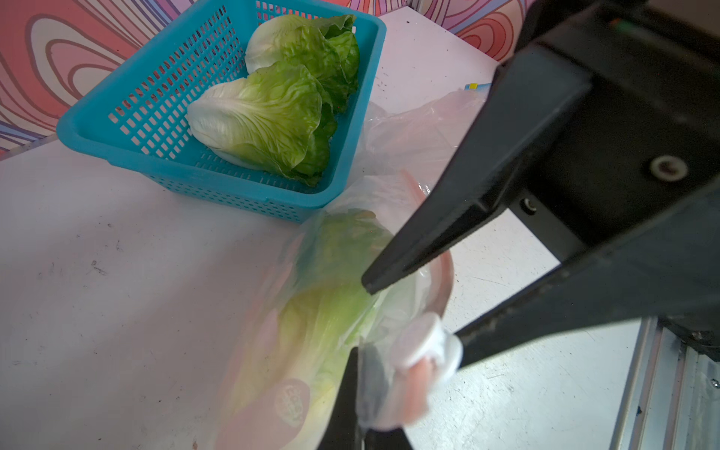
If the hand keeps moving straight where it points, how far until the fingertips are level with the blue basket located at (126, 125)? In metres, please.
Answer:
0.222 m
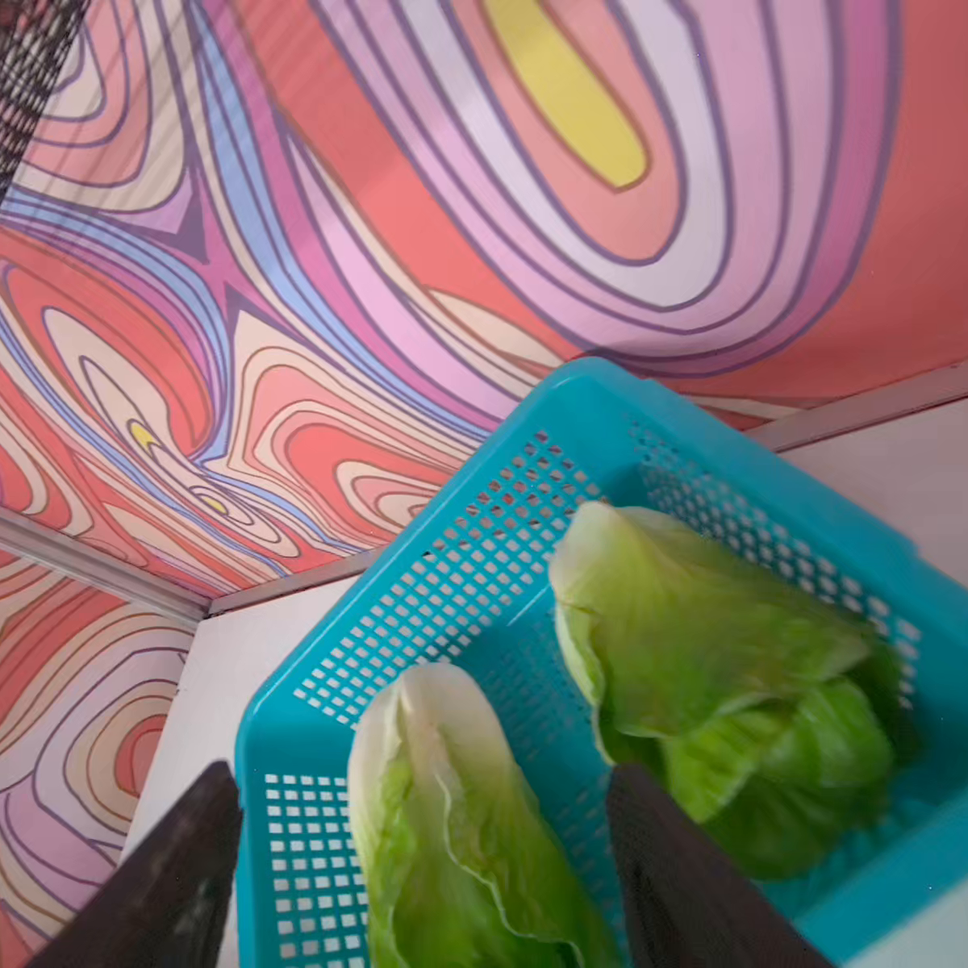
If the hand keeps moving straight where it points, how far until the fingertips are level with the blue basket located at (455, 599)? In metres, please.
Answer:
0.255 m
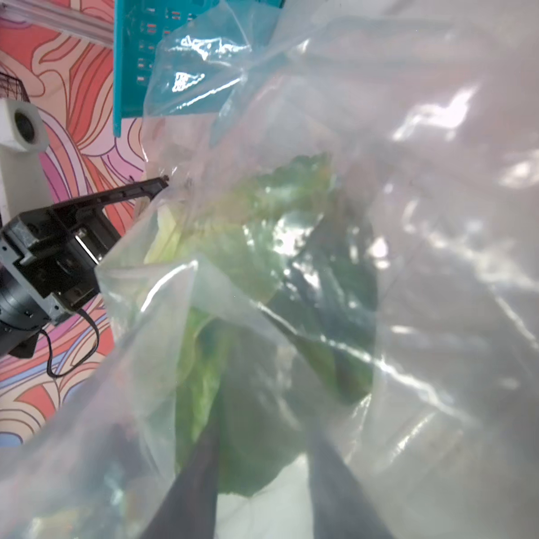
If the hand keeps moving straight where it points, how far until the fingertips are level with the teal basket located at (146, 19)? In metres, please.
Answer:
0.159 m
